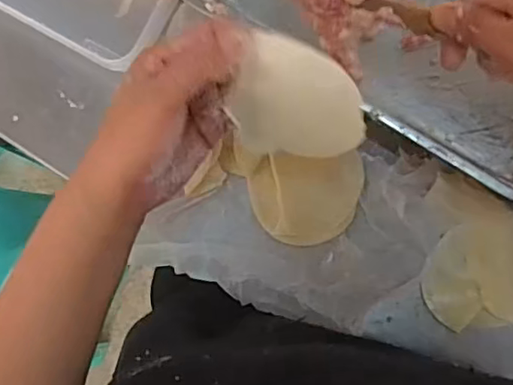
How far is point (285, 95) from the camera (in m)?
0.329
